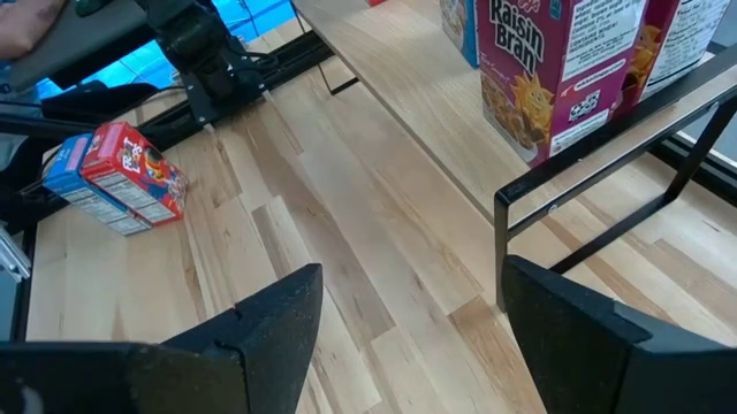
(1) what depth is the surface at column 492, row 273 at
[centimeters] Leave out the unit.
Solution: 36.1
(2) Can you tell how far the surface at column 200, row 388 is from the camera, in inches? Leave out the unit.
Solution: 1.9
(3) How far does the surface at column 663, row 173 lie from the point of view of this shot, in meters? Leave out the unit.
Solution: 0.369
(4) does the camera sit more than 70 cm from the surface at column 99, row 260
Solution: No.
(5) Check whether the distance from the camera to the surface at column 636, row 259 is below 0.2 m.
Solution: No.
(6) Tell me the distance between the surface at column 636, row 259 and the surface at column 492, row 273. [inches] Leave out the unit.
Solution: 5.0
